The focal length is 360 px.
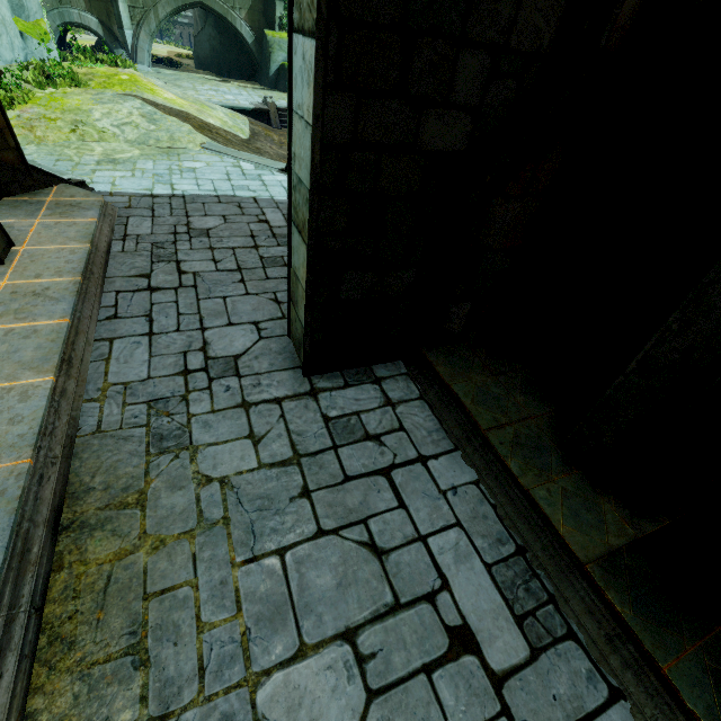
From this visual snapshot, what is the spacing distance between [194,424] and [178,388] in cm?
67

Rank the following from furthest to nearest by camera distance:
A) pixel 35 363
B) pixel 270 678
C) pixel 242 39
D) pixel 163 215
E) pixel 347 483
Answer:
1. pixel 242 39
2. pixel 163 215
3. pixel 35 363
4. pixel 347 483
5. pixel 270 678

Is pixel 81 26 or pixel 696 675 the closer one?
pixel 696 675

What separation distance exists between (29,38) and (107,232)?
14293mm

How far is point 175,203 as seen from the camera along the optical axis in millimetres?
8836

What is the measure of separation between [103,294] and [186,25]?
57.6 metres

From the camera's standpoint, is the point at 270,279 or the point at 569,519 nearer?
the point at 569,519

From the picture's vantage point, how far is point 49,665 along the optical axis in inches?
103

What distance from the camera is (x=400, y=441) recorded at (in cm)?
450

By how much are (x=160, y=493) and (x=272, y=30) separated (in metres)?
32.0

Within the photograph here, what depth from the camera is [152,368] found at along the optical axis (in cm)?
482

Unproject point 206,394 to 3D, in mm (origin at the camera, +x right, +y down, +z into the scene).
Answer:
(-1971, 440, 4621)

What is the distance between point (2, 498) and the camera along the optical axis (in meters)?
3.12

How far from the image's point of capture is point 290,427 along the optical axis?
442 cm

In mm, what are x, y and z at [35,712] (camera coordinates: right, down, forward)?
(-2192, 2375, 2432)

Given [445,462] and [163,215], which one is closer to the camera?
[445,462]

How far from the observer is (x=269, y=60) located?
24.5 metres

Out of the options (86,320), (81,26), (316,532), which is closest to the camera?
(316,532)

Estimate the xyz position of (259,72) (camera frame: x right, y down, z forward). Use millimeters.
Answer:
(-7250, -20697, 25922)

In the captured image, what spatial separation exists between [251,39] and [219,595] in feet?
108

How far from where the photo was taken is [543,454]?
14.0 ft

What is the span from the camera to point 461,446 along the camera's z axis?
4.53 meters

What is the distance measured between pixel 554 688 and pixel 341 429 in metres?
2.99
